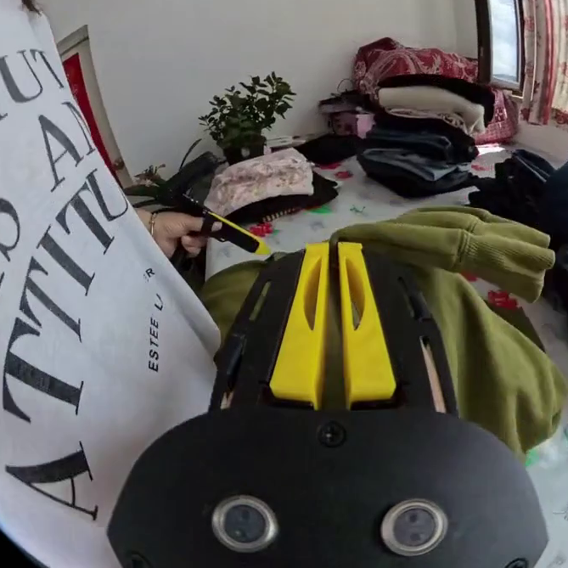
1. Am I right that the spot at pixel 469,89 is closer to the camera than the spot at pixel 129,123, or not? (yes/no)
Yes
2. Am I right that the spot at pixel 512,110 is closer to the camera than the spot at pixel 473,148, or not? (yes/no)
No
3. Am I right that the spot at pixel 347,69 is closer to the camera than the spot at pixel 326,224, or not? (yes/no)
No
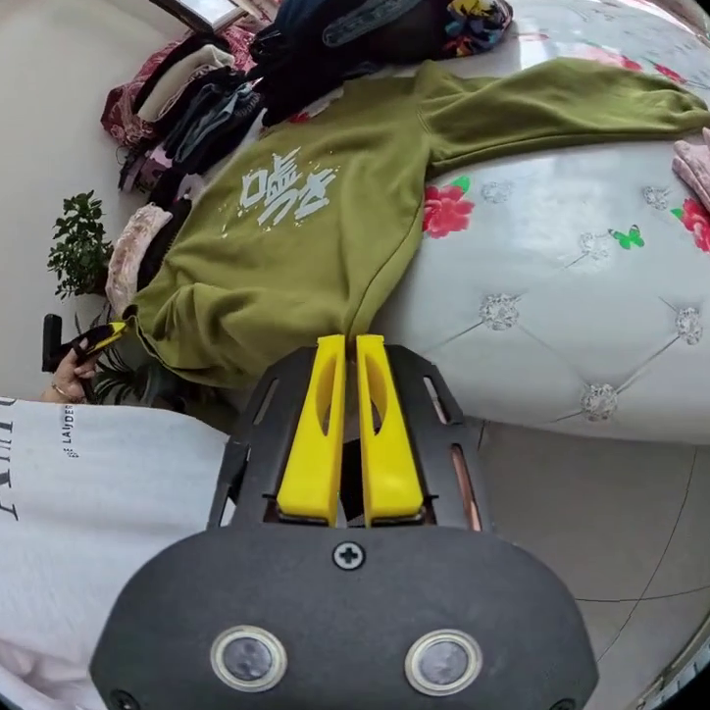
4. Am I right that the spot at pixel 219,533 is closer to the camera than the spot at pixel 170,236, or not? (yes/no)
Yes
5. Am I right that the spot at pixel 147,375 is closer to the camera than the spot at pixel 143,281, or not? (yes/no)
No
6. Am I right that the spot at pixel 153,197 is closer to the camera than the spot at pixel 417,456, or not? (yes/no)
No
